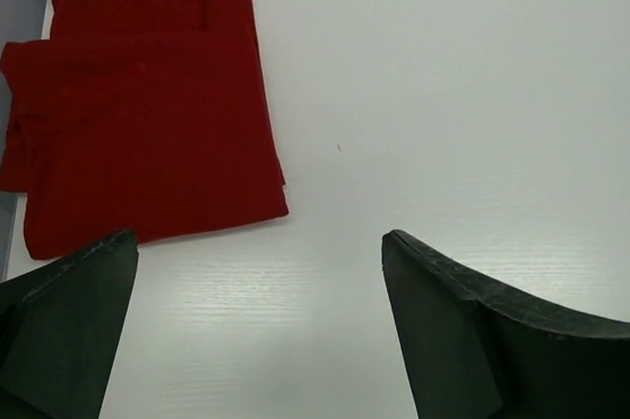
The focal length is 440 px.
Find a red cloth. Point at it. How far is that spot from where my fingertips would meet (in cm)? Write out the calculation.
Where the fingertips would meet: pixel (259, 238), depth ≈ 14.9 cm
Red cloth: pixel (146, 136), depth ≈ 38.0 cm
Forward = object depth − fingertip depth = 38.0 − 14.9 = 23.1 cm
Right of the fingertips ≈ -10.6 cm
Down from the fingertips ≈ -6.3 cm
Total distance = √(forward² + right² + down²) = √(23.1² + (-10.6)² + (-6.3)²) = 26.2 cm
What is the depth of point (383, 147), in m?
0.393
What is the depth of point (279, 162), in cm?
39.0
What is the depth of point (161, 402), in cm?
33.2
